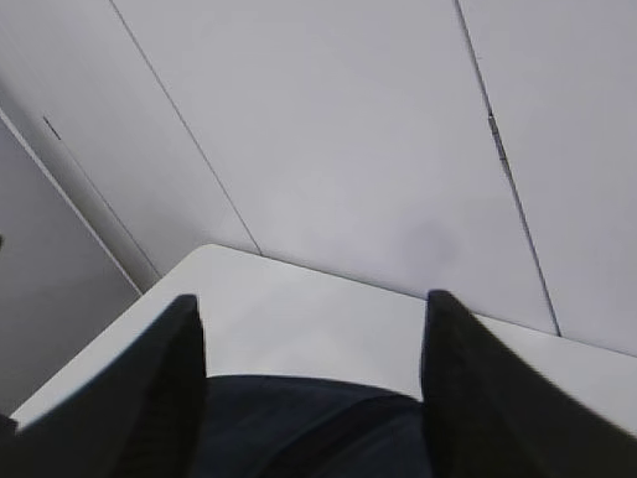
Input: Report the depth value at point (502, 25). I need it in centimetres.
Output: 33.5 cm.
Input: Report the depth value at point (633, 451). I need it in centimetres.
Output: 7.0 cm.
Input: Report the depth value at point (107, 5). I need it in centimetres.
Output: 61.4 cm.
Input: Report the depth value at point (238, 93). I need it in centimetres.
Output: 56.0 cm.
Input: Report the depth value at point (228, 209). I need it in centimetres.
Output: 75.2 cm.
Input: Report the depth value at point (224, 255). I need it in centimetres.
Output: 82.1 cm.
